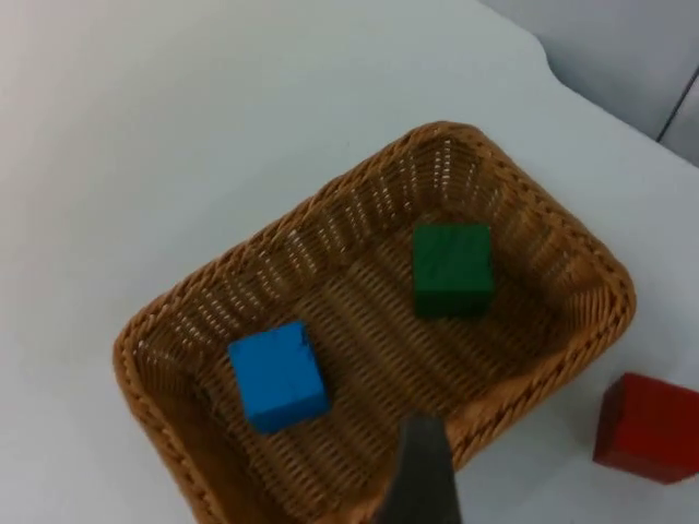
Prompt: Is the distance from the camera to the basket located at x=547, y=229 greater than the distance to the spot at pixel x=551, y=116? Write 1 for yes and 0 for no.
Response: 0

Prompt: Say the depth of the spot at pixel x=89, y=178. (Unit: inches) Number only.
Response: 21.8

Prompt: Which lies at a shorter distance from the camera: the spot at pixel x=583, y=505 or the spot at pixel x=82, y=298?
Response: spot at pixel x=583, y=505

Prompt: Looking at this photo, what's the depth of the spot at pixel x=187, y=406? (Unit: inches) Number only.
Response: 17.2

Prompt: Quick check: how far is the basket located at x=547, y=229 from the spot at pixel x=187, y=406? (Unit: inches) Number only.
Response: 10.4

